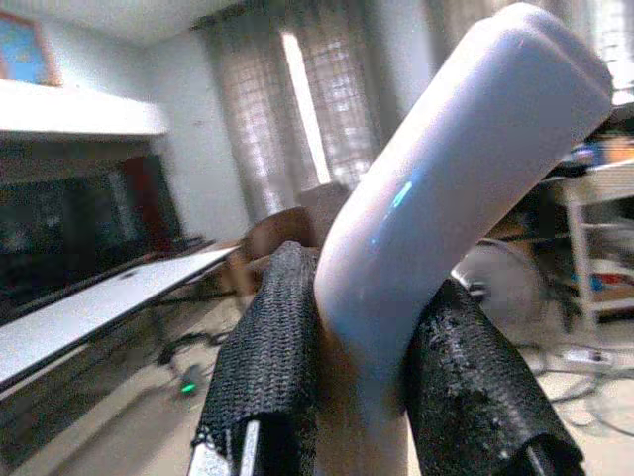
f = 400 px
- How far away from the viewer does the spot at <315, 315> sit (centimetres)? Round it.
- ~7 cm.
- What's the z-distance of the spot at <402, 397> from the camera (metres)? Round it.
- ~0.08 m.
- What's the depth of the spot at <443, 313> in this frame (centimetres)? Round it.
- ~7 cm.
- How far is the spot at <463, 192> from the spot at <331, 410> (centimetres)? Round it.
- ~5 cm.
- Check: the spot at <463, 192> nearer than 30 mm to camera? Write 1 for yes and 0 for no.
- 0
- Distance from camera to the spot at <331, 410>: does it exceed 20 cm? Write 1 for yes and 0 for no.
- 0
